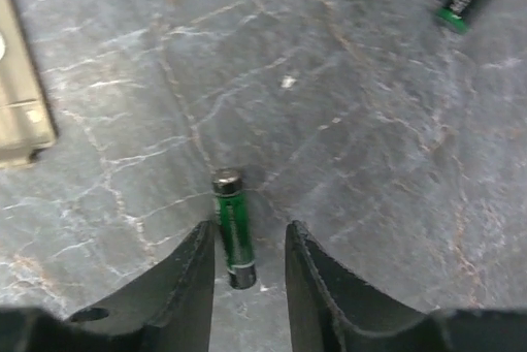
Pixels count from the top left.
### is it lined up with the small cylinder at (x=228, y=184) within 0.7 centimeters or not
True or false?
False.

